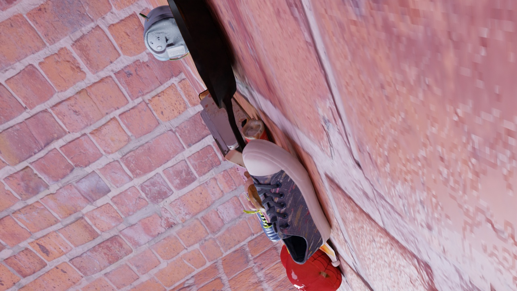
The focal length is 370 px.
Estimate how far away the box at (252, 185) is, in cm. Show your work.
Opposite edges: (251, 160), (267, 222)
True size parallel to the image plane ≈ 17.4 cm
Apparent size = √((267 - 251)² + (222 - 160)²) = 64 px
Depth = focal length × true size / apparent size = 370 × 17.4 / 64 = 100.6 cm
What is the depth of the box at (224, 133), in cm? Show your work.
Opposite edges: (202, 91), (245, 167)
True size parallel to the image plane ≈ 20.5 cm
Apparent size = √((245 - 202)² + (167 - 91)²) = 87 px
Depth = focal length × true size / apparent size = 370 × 20.5 / 87 = 87.2 cm
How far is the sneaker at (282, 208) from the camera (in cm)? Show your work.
Opposite edges: (255, 139), (307, 259)
True size parallel to the image plane ≈ 20.4 cm
Apparent size = √((307 - 255)² + (259 - 139)²) = 131 px
Depth = focal length × true size / apparent size = 370 × 20.4 / 131 = 57.6 cm
